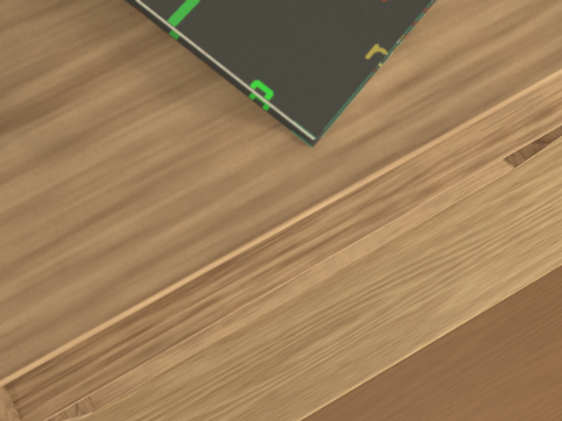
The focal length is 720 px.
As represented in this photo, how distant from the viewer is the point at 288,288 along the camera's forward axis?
0.724 meters

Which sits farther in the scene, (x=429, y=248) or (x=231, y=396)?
(x=429, y=248)

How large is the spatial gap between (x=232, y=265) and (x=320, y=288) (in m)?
0.280

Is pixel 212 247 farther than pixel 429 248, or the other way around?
pixel 429 248

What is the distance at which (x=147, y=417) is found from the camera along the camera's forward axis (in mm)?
697

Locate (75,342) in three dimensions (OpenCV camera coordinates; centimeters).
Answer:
(-6.2, 4.0, 21.9)

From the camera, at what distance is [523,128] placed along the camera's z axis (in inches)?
20.18

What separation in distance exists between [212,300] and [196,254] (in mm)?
251

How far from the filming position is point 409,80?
0.240 metres

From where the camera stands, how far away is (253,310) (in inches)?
28.19

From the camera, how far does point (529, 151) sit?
28.76 inches

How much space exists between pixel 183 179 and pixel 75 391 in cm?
27.1

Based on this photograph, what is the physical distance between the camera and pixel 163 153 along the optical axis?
22.7 cm

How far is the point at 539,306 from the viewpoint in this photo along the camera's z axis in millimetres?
1411

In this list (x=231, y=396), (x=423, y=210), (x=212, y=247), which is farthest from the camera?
(x=423, y=210)

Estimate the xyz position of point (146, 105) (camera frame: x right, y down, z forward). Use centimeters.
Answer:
(-4.3, -3.4, 23.0)

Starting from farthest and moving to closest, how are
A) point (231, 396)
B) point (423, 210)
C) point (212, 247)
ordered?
point (423, 210) > point (231, 396) > point (212, 247)

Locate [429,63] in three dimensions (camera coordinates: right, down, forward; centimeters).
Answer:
(5.0, -4.9, 24.2)

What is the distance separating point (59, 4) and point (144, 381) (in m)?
0.516

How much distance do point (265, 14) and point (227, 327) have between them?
515 mm

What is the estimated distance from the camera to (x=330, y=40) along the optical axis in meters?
0.230

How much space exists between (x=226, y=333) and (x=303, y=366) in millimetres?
85

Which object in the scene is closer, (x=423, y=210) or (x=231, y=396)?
(x=231, y=396)
